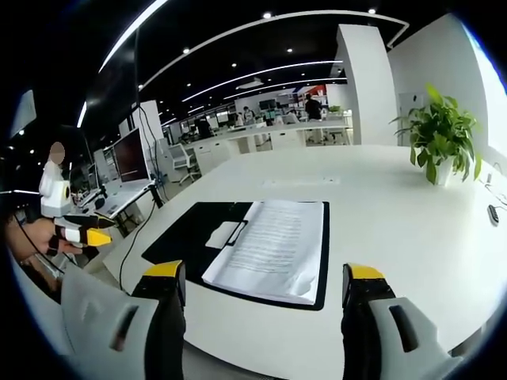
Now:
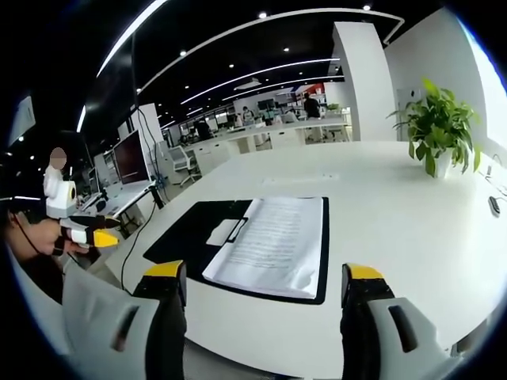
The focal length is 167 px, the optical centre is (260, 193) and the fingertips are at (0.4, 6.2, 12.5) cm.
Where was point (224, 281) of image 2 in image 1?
[224, 285]
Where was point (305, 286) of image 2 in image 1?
[304, 293]
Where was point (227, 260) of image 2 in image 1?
[227, 263]
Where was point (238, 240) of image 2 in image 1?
[237, 243]
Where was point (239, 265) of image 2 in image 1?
[239, 269]
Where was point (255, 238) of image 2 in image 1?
[255, 242]
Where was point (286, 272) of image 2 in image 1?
[286, 278]
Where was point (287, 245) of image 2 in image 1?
[287, 250]
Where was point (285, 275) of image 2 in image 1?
[285, 280]
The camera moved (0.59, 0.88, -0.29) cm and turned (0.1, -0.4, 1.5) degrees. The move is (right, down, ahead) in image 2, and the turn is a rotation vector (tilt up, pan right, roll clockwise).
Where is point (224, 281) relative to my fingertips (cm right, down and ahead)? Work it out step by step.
Same point in image 1: (224, 285)
Lens distortion: too large to triangulate
Estimated depth ≈ 26.9 cm
Right of the camera ≈ -6.5 cm
Down from the camera ≈ 16.0 cm
From the fingertips = (right, down, depth) − fingertips = (-6.5, 16.0, 26.9) − (0.4, 6.2, 12.5) = (-6.9, 9.8, 14.4) cm
Would closing now pinch that exact spot? no
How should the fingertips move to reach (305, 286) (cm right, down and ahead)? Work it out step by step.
Same point in image 1: (304, 293)
Lens distortion: too large to triangulate
Estimated depth ≈ 22.3 cm
Right of the camera ≈ 6.9 cm
Down from the camera ≈ 14.4 cm
From the fingertips = (right, down, depth) − fingertips = (6.9, 14.4, 22.3) − (0.4, 6.2, 12.5) = (6.5, 8.2, 9.8) cm
Would closing now pinch that exact spot? no
